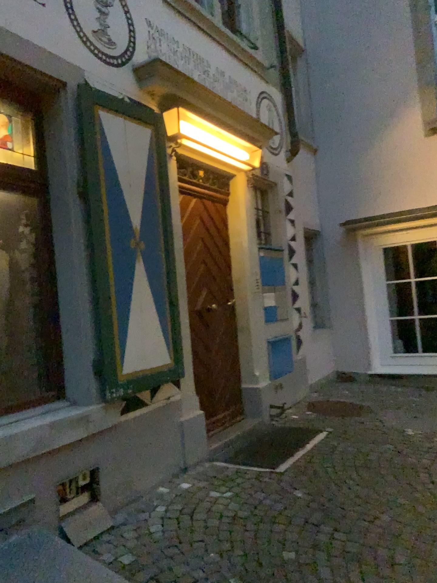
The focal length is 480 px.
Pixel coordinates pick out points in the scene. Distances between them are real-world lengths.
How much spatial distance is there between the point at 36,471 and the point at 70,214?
4.77 ft

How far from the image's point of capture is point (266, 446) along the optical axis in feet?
12.9

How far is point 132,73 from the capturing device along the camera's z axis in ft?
11.0

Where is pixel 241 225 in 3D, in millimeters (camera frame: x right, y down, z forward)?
(238, -596, 4840)

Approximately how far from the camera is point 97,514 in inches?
109

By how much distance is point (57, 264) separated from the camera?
9.70 feet

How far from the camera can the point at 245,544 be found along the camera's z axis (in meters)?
2.54

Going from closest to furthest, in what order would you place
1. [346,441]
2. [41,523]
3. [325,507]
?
[41,523], [325,507], [346,441]

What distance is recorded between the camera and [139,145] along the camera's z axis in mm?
3262

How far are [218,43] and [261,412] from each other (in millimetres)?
3578

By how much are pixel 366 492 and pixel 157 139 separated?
273cm

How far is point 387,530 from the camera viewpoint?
2.64m

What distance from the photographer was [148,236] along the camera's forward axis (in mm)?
3271

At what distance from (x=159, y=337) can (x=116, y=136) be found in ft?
4.42

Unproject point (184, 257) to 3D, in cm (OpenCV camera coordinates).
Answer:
(-28, -23, 404)

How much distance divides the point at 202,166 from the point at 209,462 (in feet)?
8.34

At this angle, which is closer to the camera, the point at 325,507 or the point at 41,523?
the point at 41,523

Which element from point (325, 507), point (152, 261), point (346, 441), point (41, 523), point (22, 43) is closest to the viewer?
point (41, 523)

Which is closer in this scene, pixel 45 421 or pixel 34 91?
pixel 45 421

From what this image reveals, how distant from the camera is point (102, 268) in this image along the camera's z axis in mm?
2928

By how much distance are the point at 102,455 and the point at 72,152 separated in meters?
1.81

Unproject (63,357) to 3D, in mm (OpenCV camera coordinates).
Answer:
(-920, 433, 2895)

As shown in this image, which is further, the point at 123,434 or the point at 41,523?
the point at 123,434
